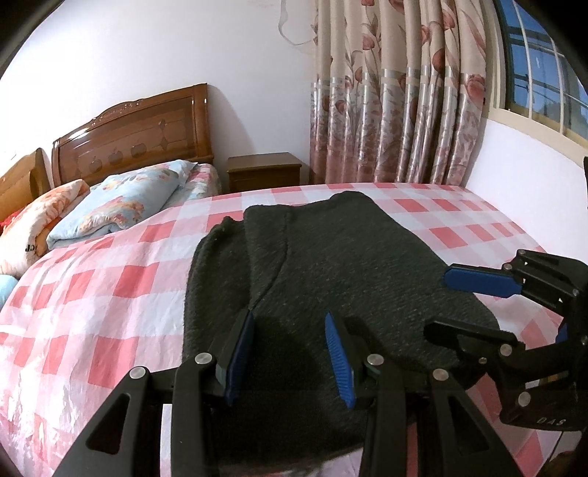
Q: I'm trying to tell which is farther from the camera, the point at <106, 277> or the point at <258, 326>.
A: the point at <106, 277>
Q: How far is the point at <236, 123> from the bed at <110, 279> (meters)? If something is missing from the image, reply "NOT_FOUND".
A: 1.537 m
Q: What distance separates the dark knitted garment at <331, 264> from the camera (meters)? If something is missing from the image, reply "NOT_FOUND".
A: 0.172 m
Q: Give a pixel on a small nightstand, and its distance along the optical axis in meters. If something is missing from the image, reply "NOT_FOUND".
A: <265, 171>, 1.332 m
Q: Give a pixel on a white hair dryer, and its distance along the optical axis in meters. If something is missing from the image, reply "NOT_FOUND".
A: NOT_FOUND
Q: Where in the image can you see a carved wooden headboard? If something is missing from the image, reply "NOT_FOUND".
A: <132, 132>
